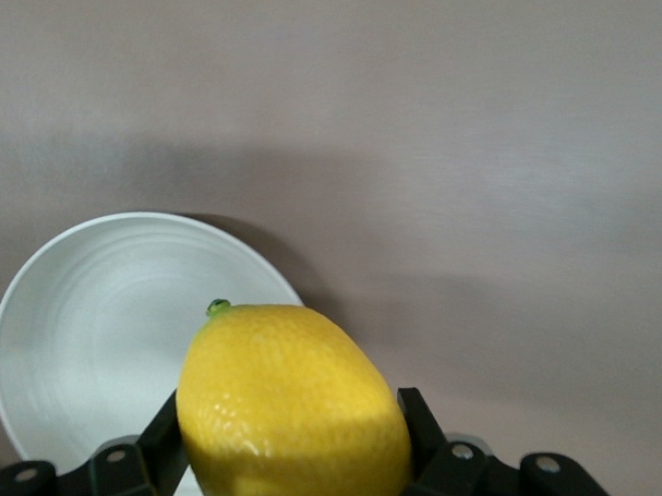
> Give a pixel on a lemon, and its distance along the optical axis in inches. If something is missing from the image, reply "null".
(291, 407), 4.5 inches
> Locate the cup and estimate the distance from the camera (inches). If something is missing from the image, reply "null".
null
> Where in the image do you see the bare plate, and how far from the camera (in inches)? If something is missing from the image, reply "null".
(85, 330), 9.3 inches
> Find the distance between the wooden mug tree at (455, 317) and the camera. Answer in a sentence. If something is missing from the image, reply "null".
null
